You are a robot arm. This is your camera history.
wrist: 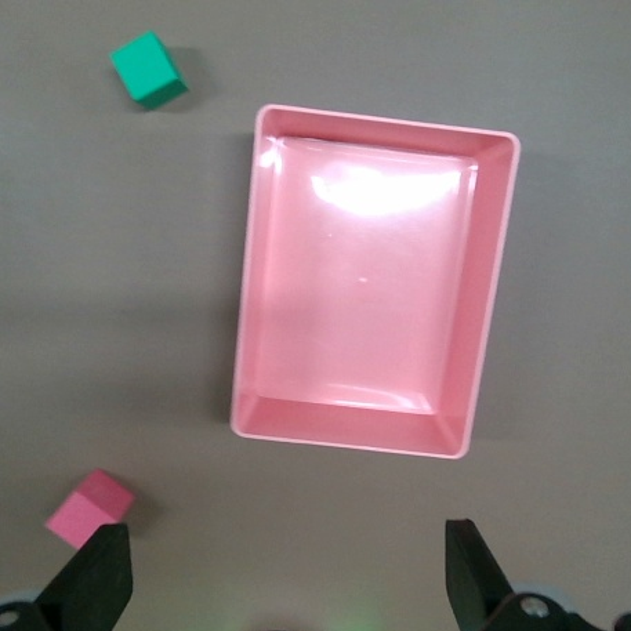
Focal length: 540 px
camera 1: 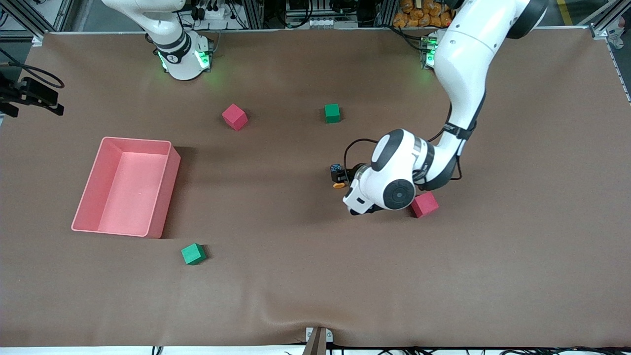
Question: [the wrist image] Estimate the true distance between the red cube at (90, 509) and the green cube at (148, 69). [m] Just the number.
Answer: 0.478

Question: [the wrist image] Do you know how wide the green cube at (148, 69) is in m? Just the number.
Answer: 0.053

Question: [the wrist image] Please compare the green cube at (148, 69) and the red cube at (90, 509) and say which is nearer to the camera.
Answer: green cube

